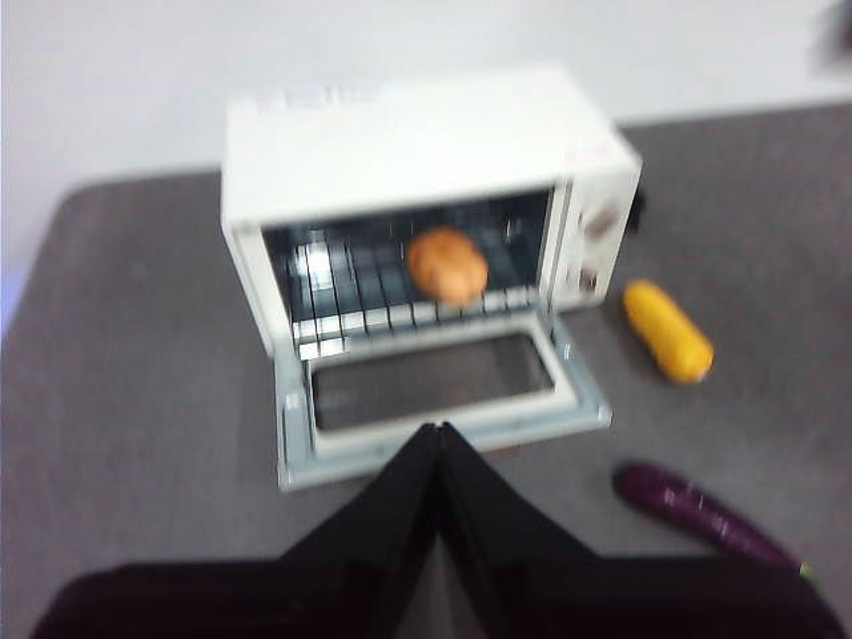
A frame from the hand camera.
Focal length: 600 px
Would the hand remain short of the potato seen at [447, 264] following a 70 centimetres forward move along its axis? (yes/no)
no
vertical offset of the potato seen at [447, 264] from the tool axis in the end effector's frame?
down by 7.0 centimetres
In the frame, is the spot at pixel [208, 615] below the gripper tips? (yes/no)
yes
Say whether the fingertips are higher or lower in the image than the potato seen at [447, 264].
lower
